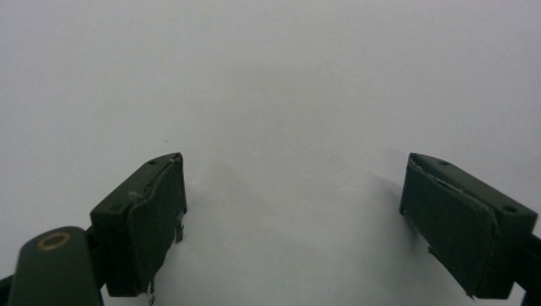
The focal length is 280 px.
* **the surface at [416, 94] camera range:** 5.2 inches
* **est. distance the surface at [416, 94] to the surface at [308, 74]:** 2.1 inches
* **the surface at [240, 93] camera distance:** 5.2 inches
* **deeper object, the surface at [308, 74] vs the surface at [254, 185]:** the surface at [308, 74]
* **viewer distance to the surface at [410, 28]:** 6.0 inches
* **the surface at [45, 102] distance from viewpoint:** 5.1 inches
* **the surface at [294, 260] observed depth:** 3.9 inches
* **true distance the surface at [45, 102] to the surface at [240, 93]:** 3.6 inches
